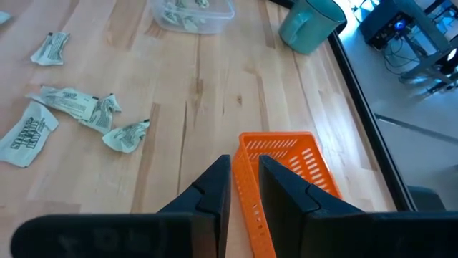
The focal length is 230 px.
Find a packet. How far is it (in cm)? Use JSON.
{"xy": [23, 142], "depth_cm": 21.6}
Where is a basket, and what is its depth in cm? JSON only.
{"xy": [291, 147], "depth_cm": 31.2}
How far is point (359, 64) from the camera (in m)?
2.710
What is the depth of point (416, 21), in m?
2.791
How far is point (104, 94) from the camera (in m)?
0.281
